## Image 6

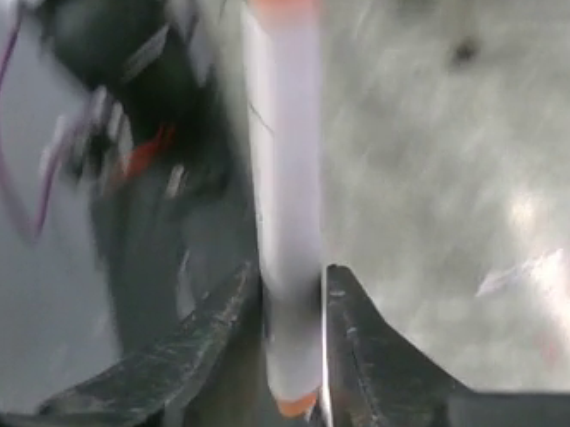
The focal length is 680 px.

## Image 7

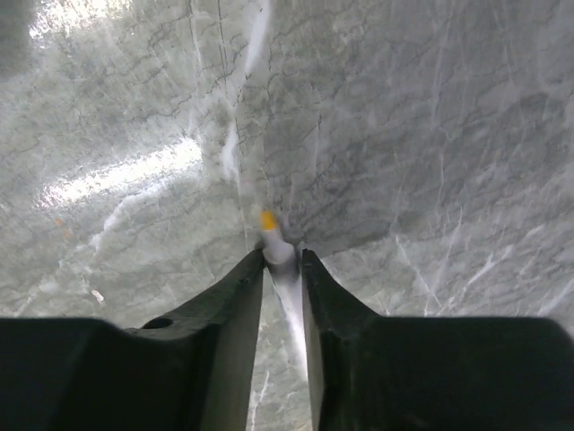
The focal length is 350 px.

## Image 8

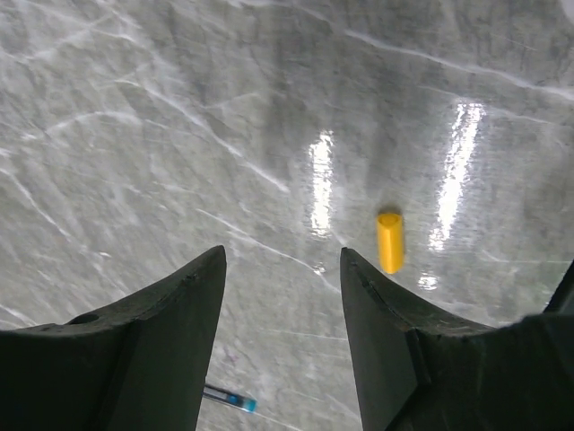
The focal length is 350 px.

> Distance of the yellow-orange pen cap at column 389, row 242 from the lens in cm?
About 17.0 cm
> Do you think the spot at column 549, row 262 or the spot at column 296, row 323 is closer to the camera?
The spot at column 549, row 262
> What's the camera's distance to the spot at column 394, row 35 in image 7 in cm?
About 10.6 cm
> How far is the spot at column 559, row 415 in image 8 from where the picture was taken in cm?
About 3.1 cm
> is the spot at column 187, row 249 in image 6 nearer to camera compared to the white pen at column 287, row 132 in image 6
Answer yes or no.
No
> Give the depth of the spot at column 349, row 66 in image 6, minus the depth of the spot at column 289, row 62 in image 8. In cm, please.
37.5 cm
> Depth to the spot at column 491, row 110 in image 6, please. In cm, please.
About 45.4 cm
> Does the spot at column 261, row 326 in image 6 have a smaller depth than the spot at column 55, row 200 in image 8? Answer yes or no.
Yes
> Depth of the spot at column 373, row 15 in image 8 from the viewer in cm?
About 12.6 cm
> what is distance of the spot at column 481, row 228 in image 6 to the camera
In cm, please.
About 41.6 cm
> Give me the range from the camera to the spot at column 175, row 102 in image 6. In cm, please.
About 51.1 cm
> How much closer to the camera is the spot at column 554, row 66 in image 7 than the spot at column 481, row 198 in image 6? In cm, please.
31.0 cm
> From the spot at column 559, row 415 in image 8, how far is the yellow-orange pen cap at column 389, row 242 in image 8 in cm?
About 14.1 cm
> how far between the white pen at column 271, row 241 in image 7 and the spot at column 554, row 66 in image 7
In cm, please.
About 11.7 cm
